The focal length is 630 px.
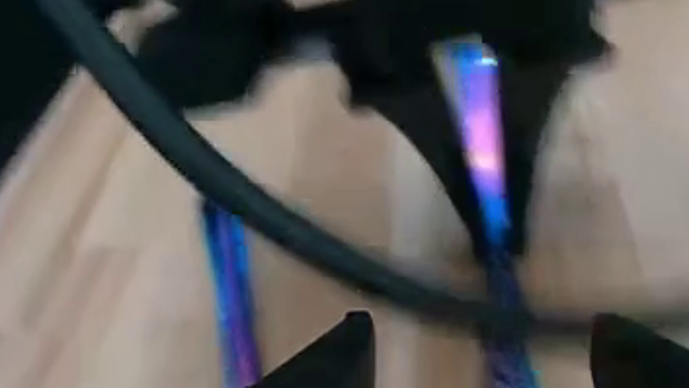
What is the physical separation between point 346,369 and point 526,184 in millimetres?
138

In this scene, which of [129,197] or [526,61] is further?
[129,197]

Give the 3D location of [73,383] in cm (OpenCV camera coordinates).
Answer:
(-9.0, 6.4, 22.0)

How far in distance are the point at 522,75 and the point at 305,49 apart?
0.07 m

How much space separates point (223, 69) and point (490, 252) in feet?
0.35

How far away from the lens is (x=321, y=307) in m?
0.22

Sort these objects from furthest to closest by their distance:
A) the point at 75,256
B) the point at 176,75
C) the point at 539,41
the point at 75,256
the point at 176,75
the point at 539,41

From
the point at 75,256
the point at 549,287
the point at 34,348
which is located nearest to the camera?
the point at 549,287

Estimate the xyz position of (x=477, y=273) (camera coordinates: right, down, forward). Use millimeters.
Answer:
(47, 28, 218)

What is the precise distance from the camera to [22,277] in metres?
0.26

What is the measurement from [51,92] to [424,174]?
0.743 feet

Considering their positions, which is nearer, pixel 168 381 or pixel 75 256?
pixel 168 381

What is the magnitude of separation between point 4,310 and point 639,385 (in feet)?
0.79

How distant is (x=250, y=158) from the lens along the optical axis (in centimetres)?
29.2

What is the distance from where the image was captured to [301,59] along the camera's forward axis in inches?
8.04

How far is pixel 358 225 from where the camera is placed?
0.808 feet

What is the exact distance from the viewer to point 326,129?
0.30m

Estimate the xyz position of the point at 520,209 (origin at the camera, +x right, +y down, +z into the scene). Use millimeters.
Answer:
(59, 5, 209)

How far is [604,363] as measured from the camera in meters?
0.09

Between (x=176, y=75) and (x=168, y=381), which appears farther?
(x=168, y=381)

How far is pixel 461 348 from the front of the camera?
19.7cm

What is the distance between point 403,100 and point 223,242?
100 mm

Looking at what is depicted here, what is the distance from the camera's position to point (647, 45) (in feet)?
0.96
